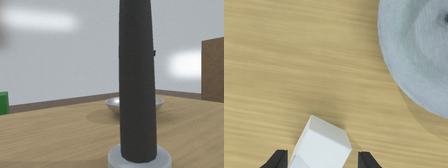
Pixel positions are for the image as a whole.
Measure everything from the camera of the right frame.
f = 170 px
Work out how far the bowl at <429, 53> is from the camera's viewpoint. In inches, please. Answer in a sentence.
The depth of the bowl at <429, 53> is 7.8 in.

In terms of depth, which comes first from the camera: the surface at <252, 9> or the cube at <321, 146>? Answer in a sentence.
Looking at the surface at <252, 9> and the cube at <321, 146>, what sits nearer the lens is the cube at <321, 146>.

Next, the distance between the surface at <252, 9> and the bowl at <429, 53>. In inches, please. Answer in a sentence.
In the real scene, the surface at <252, 9> and the bowl at <429, 53> are separated by 8.0 in, point to point.

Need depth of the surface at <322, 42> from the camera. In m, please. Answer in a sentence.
The range from the camera to the surface at <322, 42> is 0.190 m.

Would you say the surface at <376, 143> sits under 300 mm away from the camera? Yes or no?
Yes

